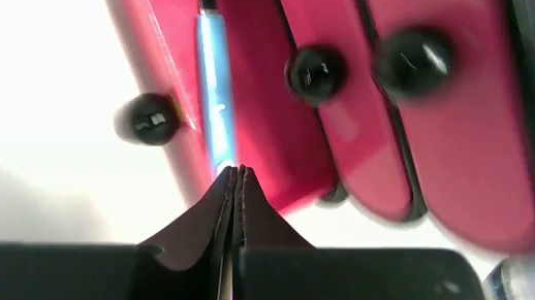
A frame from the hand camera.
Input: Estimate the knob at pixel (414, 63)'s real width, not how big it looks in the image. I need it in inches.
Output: 1.1 inches.
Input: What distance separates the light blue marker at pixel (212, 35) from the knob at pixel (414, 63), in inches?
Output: 5.5 inches.
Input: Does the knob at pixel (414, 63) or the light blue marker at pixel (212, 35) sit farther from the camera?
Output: The light blue marker.
